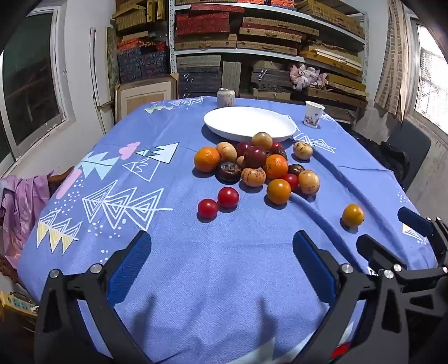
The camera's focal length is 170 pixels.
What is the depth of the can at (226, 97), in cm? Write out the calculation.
Actual size ~ 6.4 cm
Edge pixels: (216, 97), (235, 97)
Size in pixels = 235 - 216 = 19 px
Distance = focal length * actual size / size in pixels = 170 * 6.4 / 19 = 57.3 cm
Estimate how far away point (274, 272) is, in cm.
17.3
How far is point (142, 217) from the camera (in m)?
0.233
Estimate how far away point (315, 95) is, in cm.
119.6
